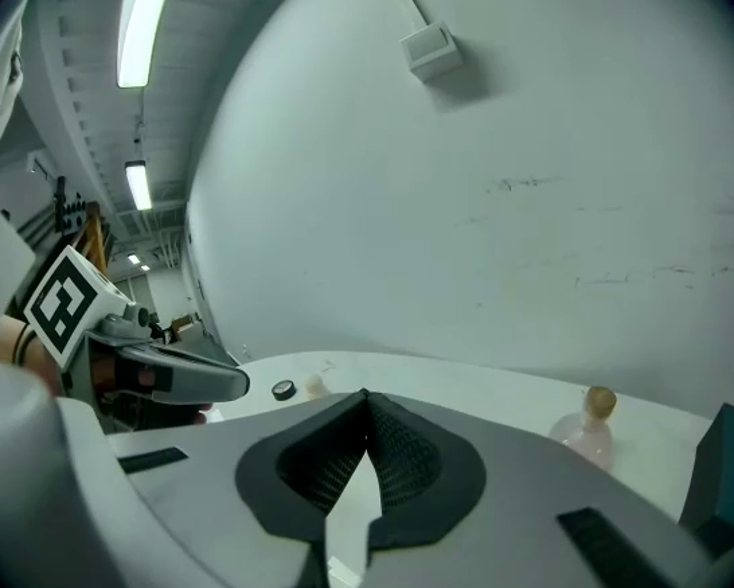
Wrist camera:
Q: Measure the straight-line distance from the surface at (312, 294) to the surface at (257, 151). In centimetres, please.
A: 62.4
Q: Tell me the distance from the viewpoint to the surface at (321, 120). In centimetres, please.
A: 42.7
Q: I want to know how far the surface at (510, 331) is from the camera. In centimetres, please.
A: 30.8
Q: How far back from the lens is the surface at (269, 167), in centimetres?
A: 62.8
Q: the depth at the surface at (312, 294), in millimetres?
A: 653
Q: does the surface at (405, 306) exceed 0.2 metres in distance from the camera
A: Yes.
